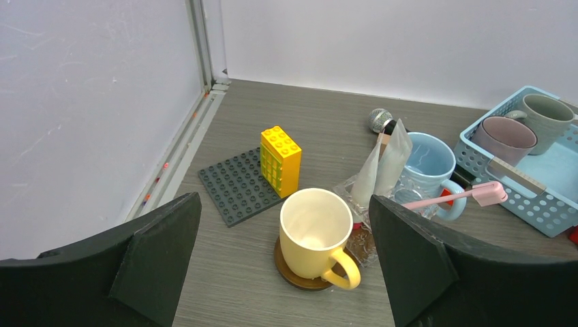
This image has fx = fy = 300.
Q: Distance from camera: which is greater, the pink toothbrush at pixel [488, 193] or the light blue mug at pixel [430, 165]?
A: the light blue mug
